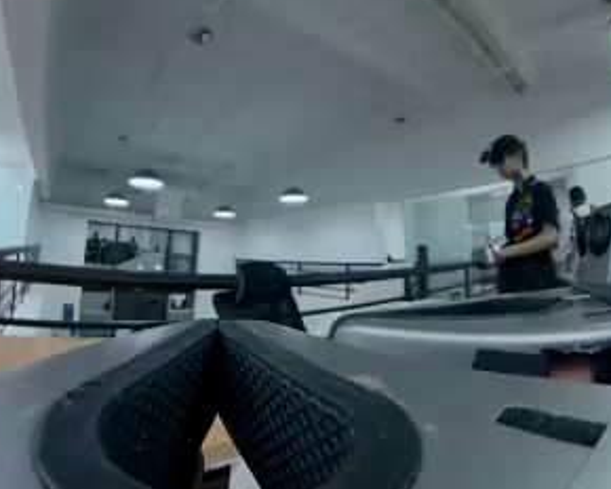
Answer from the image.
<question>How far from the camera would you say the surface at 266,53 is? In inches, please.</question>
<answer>128.7 inches</answer>
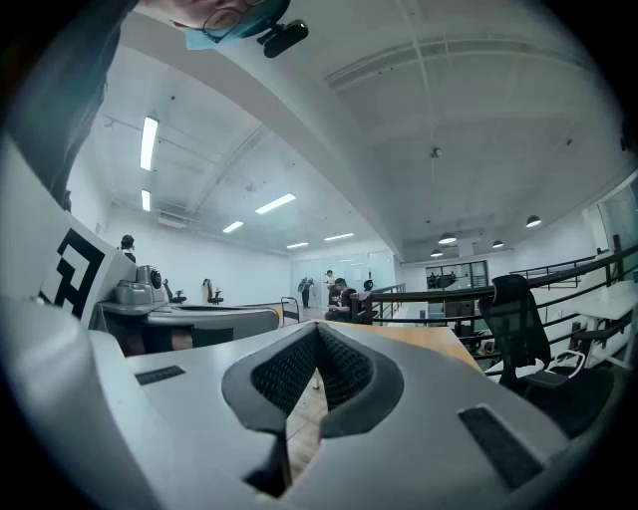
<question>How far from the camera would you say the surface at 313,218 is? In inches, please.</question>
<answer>218.1 inches</answer>
